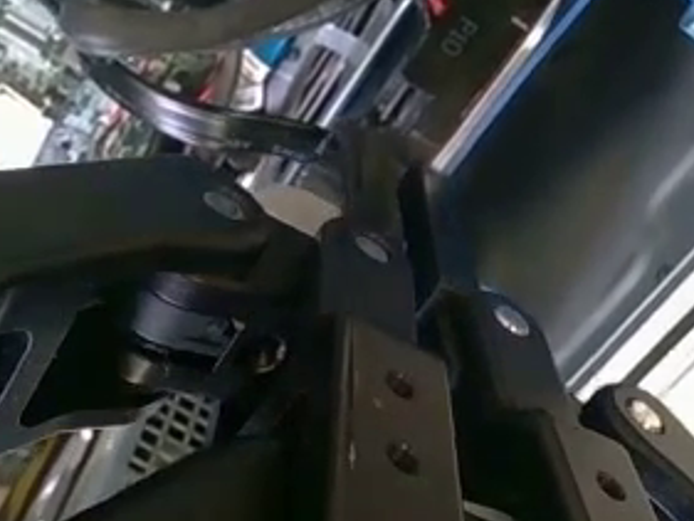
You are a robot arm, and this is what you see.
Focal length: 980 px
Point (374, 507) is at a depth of 3.1 inches.
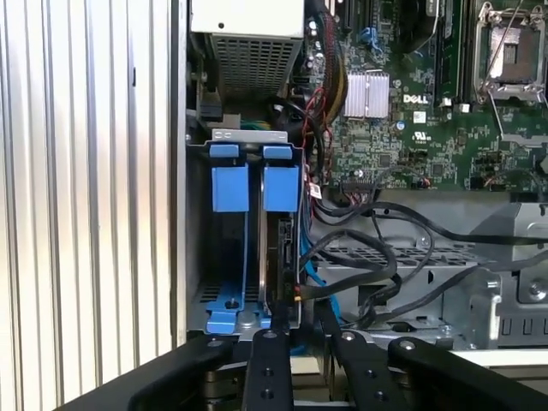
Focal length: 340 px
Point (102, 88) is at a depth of 13.0 inches.
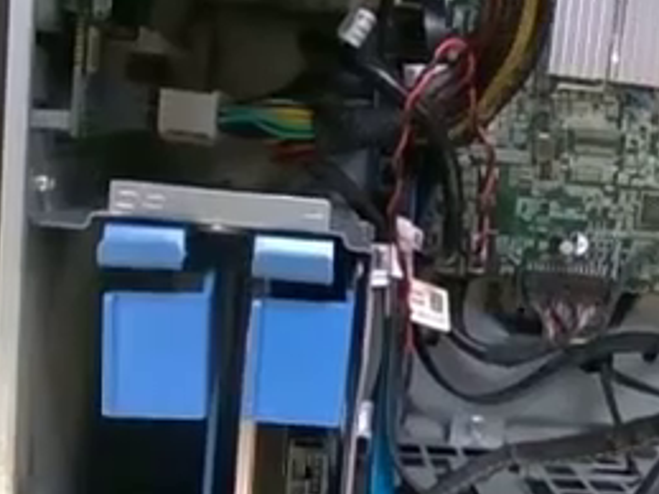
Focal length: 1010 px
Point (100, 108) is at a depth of 8.6 inches.
